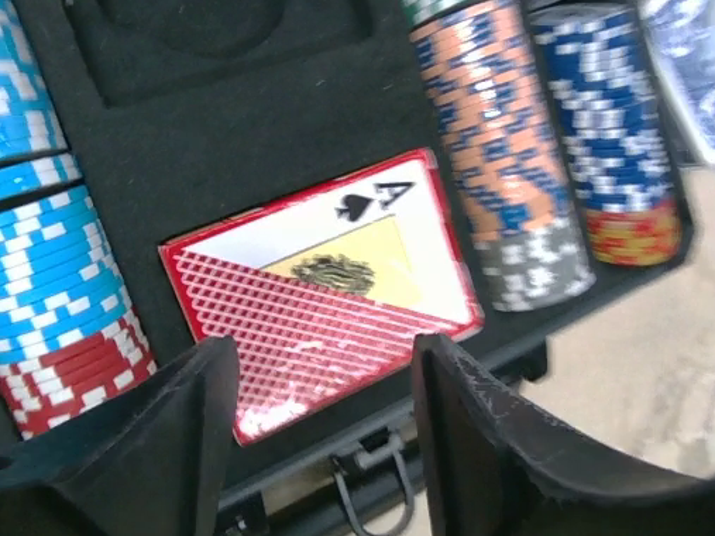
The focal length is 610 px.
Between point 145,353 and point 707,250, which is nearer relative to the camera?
point 145,353

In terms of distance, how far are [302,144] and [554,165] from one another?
0.089 meters

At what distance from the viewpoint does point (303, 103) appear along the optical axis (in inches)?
7.51

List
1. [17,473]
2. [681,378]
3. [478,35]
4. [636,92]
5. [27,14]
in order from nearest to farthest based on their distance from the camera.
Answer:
[17,473], [27,14], [478,35], [636,92], [681,378]

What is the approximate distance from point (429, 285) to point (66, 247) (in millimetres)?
110

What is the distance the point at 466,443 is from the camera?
87 mm

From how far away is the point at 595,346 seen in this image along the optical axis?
0.309 m

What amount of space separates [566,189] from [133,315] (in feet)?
0.501

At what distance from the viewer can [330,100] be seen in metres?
0.194

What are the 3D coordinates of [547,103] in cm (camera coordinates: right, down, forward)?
(6.9, -5.9, 21.6)

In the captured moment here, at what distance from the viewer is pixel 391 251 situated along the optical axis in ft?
0.642

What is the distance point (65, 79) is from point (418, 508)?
223 millimetres

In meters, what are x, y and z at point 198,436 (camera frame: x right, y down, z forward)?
(-0.027, 0.029, 0.104)

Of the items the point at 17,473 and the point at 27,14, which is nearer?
the point at 17,473

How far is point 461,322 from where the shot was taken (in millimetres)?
208

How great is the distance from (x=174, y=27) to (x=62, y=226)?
0.262 feet

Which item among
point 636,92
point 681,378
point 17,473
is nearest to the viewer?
point 17,473

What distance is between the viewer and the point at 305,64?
19.0 centimetres

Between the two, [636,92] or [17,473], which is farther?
[636,92]

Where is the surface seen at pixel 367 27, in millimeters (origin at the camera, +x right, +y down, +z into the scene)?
(3, -81, 200)

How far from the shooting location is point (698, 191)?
0.329 metres

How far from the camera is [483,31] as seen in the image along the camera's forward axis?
0.194 m

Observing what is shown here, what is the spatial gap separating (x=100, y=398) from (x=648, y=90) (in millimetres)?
219
